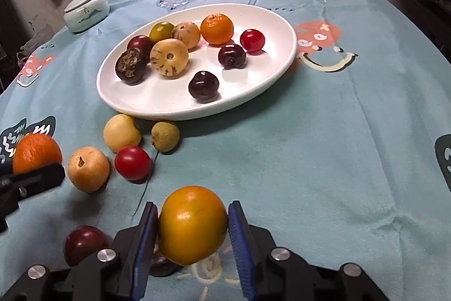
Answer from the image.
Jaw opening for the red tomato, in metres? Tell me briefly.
About 0.035m across.
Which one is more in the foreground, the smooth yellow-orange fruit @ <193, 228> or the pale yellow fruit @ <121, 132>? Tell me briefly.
Looks like the smooth yellow-orange fruit.
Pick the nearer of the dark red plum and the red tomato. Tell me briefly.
The dark red plum sits closer.
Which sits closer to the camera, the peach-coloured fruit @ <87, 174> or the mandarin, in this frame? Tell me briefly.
That would be the mandarin.
